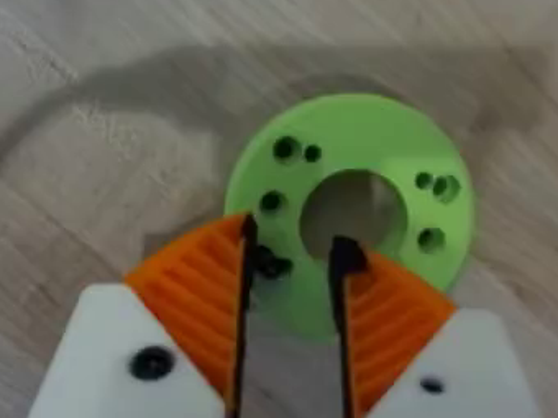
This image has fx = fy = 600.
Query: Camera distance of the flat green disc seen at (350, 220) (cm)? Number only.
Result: 22.3
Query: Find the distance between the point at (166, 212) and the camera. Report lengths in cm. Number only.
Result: 21.8
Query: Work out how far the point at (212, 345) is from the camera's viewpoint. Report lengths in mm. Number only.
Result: 145
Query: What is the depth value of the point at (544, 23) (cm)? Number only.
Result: 22.2
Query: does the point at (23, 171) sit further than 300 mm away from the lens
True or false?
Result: false
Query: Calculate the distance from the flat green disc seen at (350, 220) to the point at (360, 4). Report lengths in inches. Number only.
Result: 3.1
